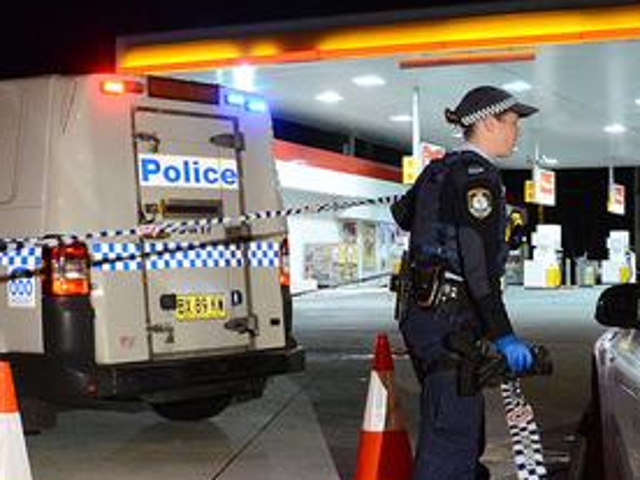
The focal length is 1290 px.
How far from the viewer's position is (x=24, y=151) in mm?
7175

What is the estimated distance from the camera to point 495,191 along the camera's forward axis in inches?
180

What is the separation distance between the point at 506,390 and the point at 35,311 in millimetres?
2699

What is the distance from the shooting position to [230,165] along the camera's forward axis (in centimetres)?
809

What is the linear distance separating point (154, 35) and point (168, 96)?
1170 cm

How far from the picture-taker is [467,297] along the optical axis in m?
4.65

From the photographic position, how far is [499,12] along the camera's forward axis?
55.7 ft

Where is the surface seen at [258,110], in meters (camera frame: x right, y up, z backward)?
(-0.40, 0.83, -8.44)

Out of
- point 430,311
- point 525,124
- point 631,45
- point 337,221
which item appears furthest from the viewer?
point 337,221

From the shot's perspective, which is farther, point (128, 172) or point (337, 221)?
point (337, 221)

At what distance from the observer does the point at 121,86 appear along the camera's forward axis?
7356 mm

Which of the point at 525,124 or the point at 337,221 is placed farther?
the point at 337,221

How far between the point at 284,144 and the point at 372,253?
12102mm

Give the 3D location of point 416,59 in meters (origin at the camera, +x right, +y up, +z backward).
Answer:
(1.39, 2.61, -19.16)

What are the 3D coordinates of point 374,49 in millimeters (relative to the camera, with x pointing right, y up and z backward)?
(735, 2560, -17874)

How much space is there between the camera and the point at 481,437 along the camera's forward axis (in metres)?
4.71

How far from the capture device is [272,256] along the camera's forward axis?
8244mm

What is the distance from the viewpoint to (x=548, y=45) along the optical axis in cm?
1754

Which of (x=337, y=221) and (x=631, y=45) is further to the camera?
(x=337, y=221)

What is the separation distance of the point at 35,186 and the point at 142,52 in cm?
1258

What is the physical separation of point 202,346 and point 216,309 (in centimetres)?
26

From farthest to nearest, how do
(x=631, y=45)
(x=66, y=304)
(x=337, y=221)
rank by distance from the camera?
(x=337, y=221), (x=631, y=45), (x=66, y=304)

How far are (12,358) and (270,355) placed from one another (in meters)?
1.65
